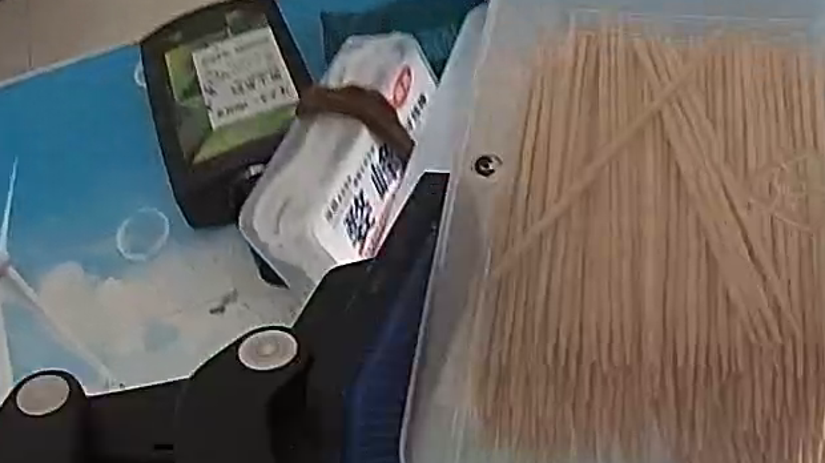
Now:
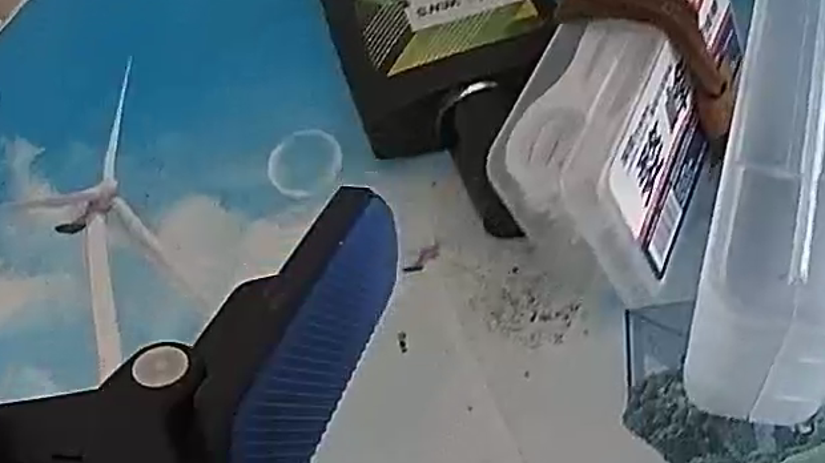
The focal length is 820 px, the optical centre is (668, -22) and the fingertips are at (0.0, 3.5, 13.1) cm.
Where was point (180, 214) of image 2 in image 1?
[54, 277]
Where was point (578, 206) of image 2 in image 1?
[302, 259]
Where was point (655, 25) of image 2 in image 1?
[357, 118]
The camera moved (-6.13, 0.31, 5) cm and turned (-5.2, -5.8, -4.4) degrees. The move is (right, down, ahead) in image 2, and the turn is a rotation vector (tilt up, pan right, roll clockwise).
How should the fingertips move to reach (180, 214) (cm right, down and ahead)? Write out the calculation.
Match in image 1: (54, 277)
Lens distortion: too large to triangulate
Depth by eye ≈ 17.7 cm
Right of the camera ≈ -12.5 cm
Down from the camera ≈ 6.1 cm
Offset = (right, down, depth) − fingertips = (-12.5, 6.1, 17.7) − (0.0, 3.5, 13.1) = (-12.5, 2.6, 4.6) cm
If I closed now, would that point be between the fingertips? no
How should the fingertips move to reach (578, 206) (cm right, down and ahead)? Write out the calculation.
Match in image 1: (302, 259)
Lens distortion: too large to triangulate
Depth by eye ≈ 14.8 cm
Right of the camera ≈ -1.7 cm
Down from the camera ≈ 4.3 cm
Offset = (right, down, depth) − fingertips = (-1.7, 4.3, 14.8) − (0.0, 3.5, 13.1) = (-1.7, 0.8, 1.7) cm
If I closed now, would that point be between the fingertips? maybe
